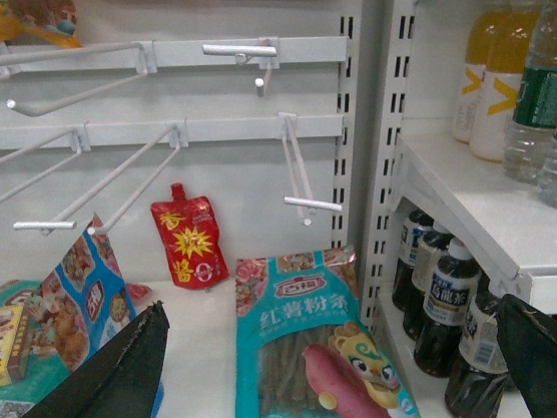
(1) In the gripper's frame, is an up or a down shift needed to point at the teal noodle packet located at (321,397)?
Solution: down
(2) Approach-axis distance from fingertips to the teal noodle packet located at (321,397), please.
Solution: 20.6 cm
